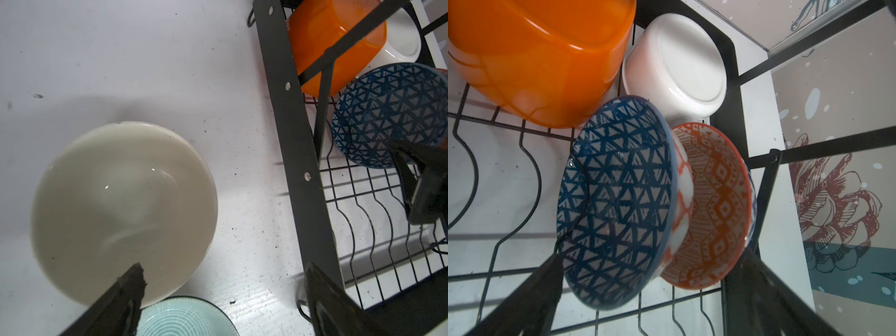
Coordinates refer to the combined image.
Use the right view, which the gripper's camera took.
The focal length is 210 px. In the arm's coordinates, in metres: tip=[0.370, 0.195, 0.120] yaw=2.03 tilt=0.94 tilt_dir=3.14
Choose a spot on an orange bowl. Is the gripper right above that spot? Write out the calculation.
Orange bowl: at (539, 43)
Going straight down, the gripper lands at: (651, 267)
Gap right in the image ≈ -0.061 m
Gap up in the image ≈ 0.098 m
Image right, in the arm's axes = (cos(yaw), sin(yaw)) = (cos(2.03), sin(2.03)) = (-0.443, 0.896)
Image up, in the arm's axes = (-sin(yaw), cos(yaw)) = (-0.896, -0.443)
Move = gap right × image right + gap up × image up = -0.061 × (-0.443, 0.896) + 0.098 × (-0.896, -0.443) = (-0.061, -0.098) m
New position = tip + move = (0.370, 0.195) + (-0.061, -0.098) = (0.309, 0.097) m
Length of the move = √((-0.061)² + (-0.098)²) = 0.115 m
Lined up (within 0.02 m)? 0.115 ≥ 0.02, so no
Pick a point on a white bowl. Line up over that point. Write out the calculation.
White bowl: at (678, 69)
Going straight down, the gripper lands at: (651, 267)
Gap right in the image ≈ 0.047 m
Gap up in the image ≈ 0.144 m
Image right, in the arm's axes = (cos(yaw), sin(yaw)) = (cos(2.03), sin(2.03)) = (-0.443, 0.896)
Image up, in the arm's axes = (-sin(yaw), cos(yaw)) = (-0.896, -0.443)
Move = gap right × image right + gap up × image up = 0.047 × (-0.443, 0.896) + 0.144 × (-0.896, -0.443) = (-0.150, -0.022) m
New position = tip + move = (0.370, 0.195) + (-0.150, -0.022) = (0.220, 0.173) m
Length of the move = √((-0.150)² + (-0.022)²) = 0.152 m
Lined up before the move (within 0.02 m)? 0.152 ≥ 0.02, so no
